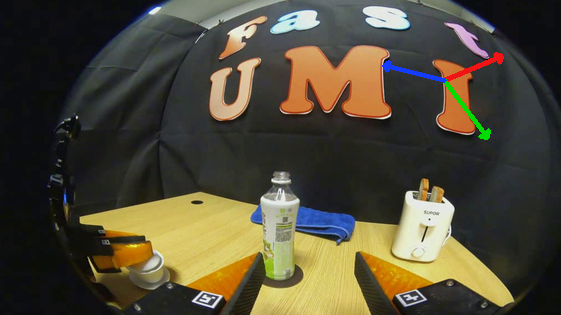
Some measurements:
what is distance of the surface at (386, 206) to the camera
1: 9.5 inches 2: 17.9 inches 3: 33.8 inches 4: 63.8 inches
2: 17.9 inches

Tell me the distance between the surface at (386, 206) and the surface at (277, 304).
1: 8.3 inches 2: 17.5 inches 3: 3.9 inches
2: 17.5 inches

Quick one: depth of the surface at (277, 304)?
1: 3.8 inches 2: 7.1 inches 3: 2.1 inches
2: 7.1 inches

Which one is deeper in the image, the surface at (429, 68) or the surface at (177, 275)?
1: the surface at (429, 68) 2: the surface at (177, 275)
1: the surface at (429, 68)

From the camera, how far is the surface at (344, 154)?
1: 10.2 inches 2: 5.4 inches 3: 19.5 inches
3: 19.5 inches

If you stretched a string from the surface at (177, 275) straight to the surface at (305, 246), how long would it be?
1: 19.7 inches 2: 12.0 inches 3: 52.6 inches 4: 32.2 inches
2: 12.0 inches

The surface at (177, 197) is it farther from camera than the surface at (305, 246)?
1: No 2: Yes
2: Yes

